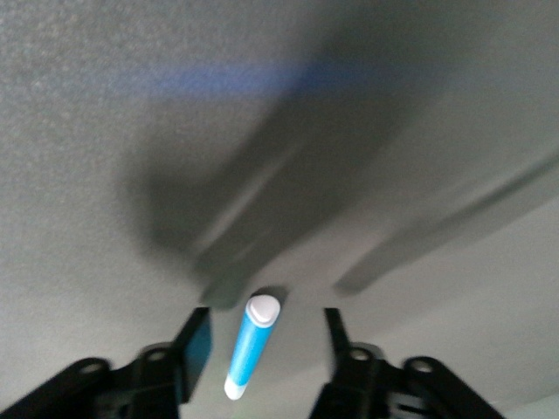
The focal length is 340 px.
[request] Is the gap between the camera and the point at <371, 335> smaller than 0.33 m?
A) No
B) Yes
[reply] B
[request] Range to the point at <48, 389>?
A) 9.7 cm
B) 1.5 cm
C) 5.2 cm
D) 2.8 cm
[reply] A
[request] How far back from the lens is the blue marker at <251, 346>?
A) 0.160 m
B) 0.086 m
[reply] A
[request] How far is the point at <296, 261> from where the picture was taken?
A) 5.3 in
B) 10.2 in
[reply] A
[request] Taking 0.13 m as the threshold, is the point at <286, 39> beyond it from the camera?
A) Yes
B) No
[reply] B
